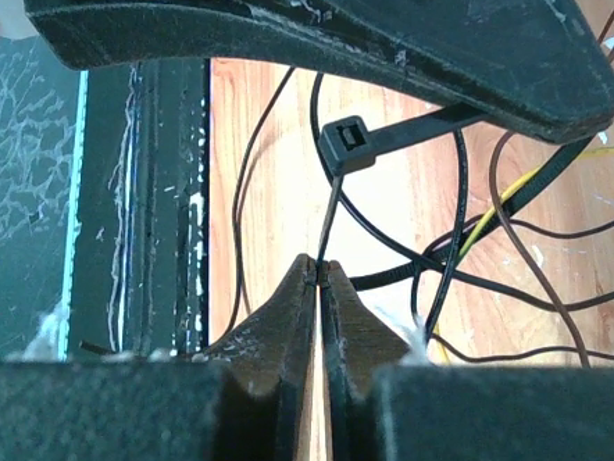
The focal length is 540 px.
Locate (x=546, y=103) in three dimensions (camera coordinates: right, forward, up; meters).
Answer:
(0.038, 0.084, 0.020)

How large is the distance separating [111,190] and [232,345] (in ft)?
1.046

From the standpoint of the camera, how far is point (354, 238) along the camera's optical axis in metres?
0.272

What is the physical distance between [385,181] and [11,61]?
0.395 metres

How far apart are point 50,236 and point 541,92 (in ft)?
1.300

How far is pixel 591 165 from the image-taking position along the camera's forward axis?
21.9 cm

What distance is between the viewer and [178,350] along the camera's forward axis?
1.066ft

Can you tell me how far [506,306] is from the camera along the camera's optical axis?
0.750 feet

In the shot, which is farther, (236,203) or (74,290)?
(74,290)

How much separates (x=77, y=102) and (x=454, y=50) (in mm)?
396

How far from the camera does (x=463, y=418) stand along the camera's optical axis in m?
0.032

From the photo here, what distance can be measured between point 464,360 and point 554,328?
0.131 feet

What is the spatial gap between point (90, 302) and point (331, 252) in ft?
0.612

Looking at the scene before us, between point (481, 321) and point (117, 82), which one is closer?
point (481, 321)

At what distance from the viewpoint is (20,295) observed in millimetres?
414

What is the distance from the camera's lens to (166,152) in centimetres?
35.8

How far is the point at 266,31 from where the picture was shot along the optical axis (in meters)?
0.098

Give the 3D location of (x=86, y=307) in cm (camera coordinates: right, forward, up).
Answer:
(-14.9, 37.2, -5.2)

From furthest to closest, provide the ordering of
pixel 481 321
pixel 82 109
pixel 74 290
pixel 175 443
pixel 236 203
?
pixel 82 109
pixel 74 290
pixel 236 203
pixel 481 321
pixel 175 443

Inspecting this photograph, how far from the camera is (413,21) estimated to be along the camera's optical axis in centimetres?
8.9

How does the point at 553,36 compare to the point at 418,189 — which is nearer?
the point at 553,36

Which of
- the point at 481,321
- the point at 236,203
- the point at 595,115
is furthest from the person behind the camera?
the point at 236,203

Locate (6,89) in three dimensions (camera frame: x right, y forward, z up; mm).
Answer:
(-269, 480, 126)
